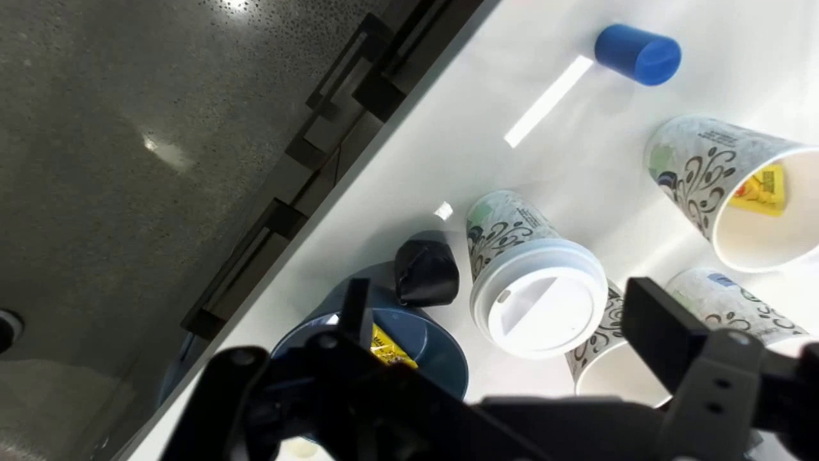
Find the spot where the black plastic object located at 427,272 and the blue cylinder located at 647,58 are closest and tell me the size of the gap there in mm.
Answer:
174 mm.
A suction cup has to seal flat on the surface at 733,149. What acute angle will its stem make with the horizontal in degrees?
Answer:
7 deg.
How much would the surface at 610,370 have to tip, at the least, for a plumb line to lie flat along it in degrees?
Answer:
78 deg.
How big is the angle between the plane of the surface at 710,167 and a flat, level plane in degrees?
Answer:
83 deg.
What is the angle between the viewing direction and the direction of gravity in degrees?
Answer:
31 deg.
